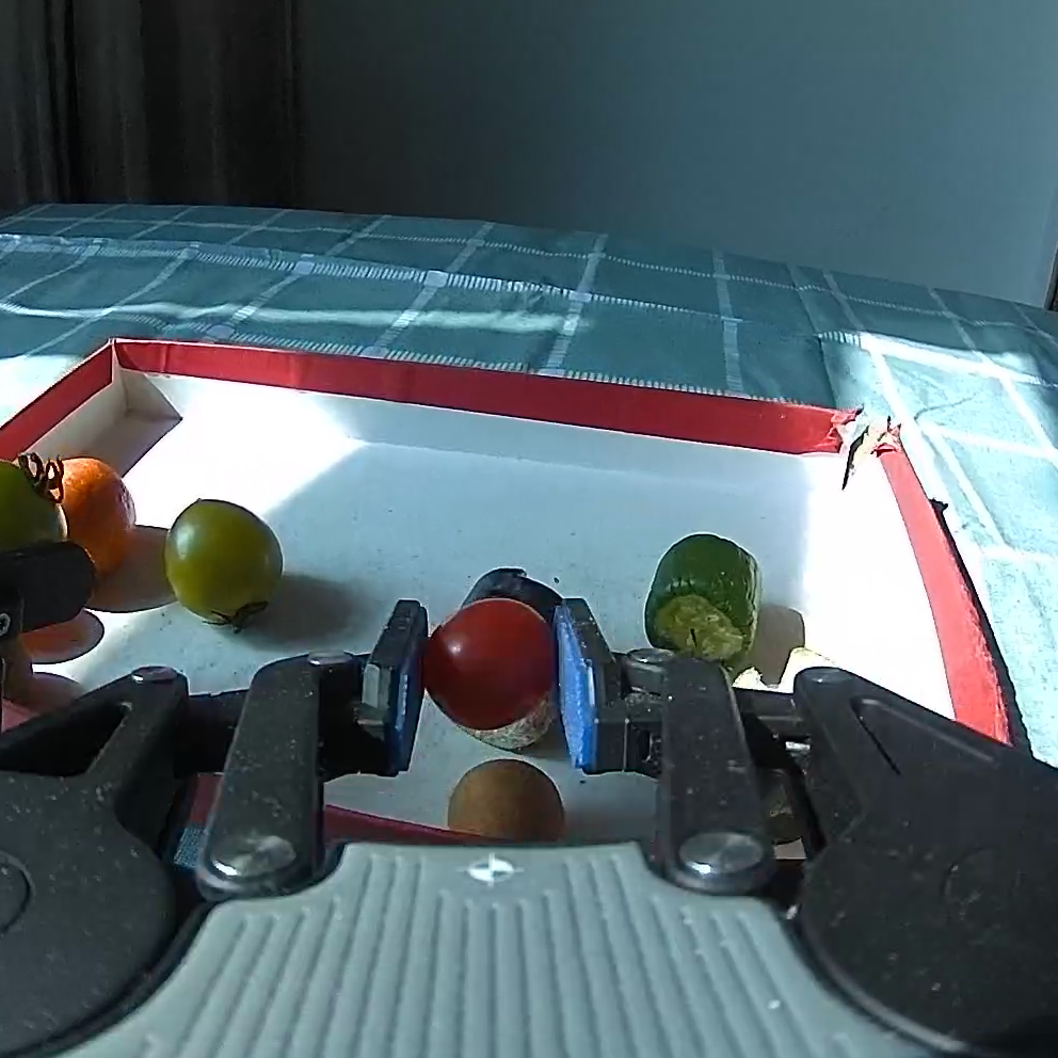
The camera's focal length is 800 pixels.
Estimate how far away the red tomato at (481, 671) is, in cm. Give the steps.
Physical size: about 2.2 cm
Endpoints: (438, 705), (544, 622)
Size in the image = sqrt((544 - 438)^2 + (705 - 622)^2) = 135 px
Distance = focal length * physical size / size in the image = 800 * 2.2 / 135 = 13.0 cm
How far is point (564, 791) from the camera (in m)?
0.18
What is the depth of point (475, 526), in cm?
27.0
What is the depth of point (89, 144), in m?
0.95
